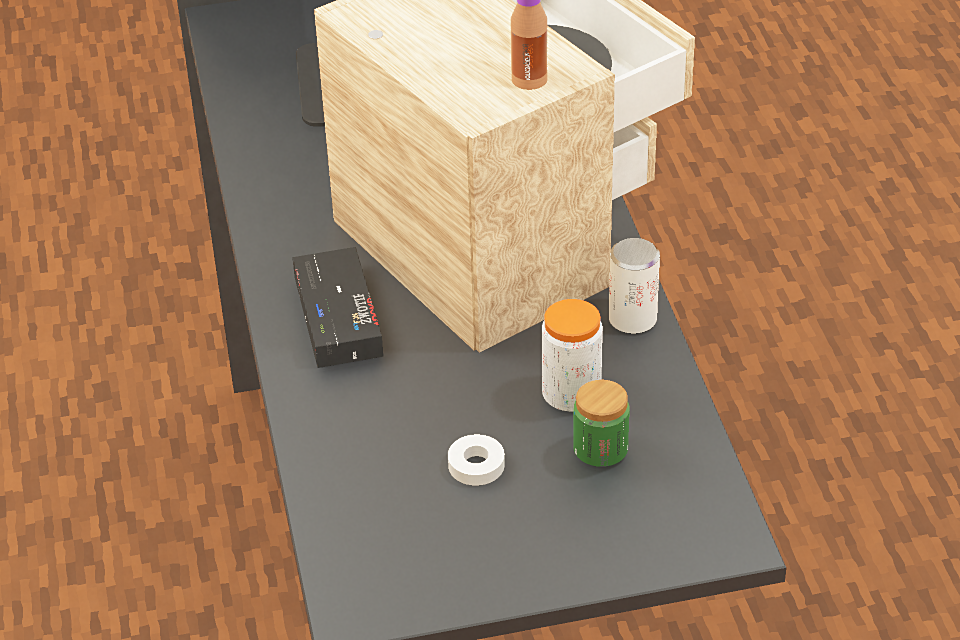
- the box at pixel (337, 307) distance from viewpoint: 2.78 metres
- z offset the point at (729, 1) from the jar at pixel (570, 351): 2.41 metres
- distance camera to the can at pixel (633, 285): 2.72 metres
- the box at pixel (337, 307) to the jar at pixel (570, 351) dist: 0.37 metres
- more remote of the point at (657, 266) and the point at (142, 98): the point at (142, 98)
